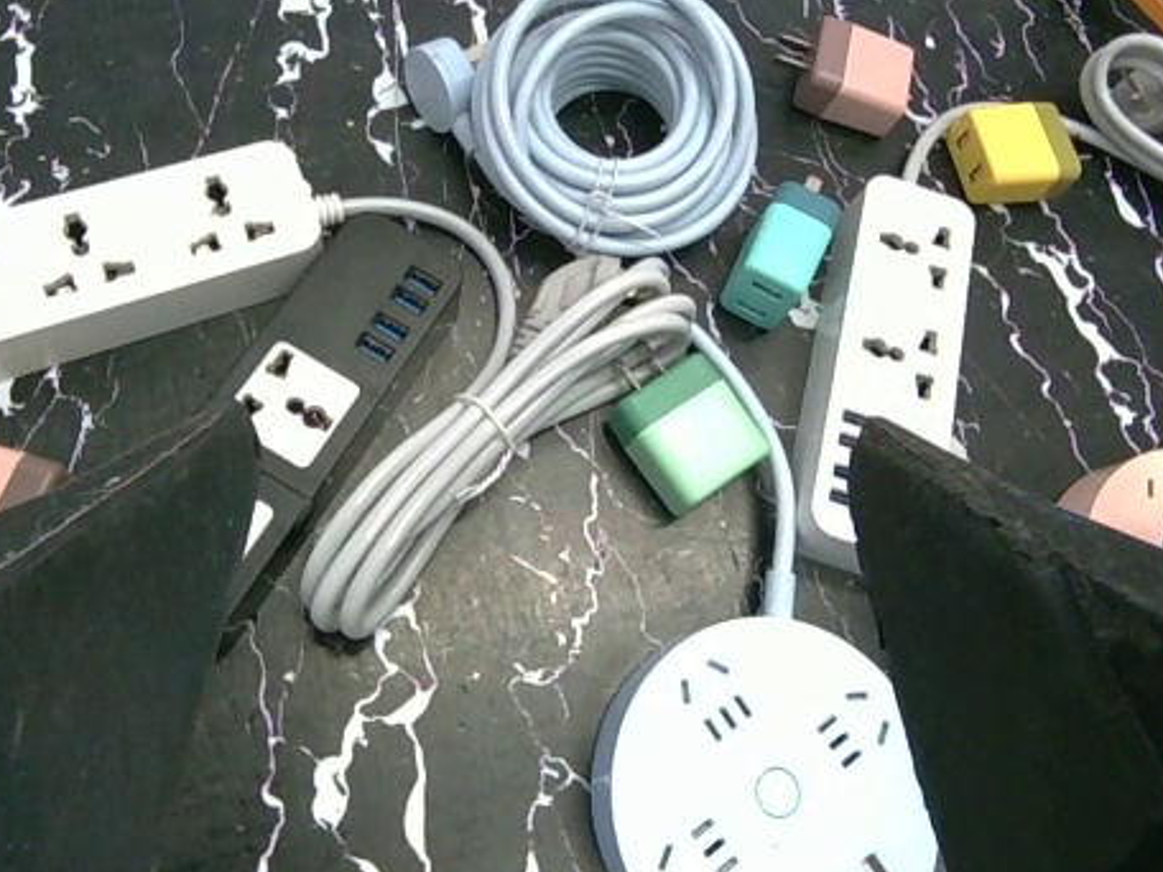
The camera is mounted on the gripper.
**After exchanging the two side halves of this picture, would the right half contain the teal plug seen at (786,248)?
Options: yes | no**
no

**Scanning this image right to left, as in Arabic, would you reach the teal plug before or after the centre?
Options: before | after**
before

